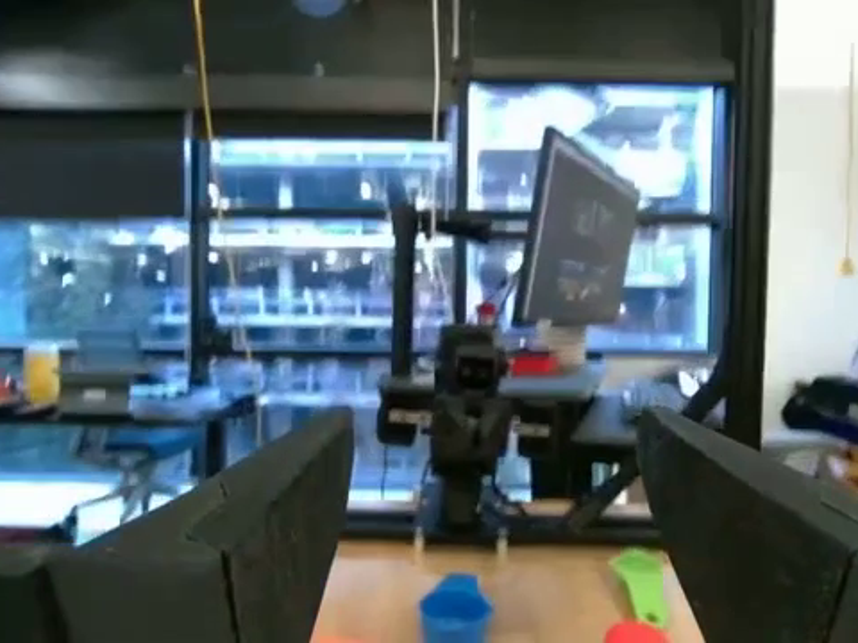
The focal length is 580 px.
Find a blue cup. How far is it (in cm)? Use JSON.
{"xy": [456, 609], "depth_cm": 55.6}
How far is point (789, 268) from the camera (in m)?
2.744
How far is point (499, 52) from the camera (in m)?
2.777
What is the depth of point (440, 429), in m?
0.595
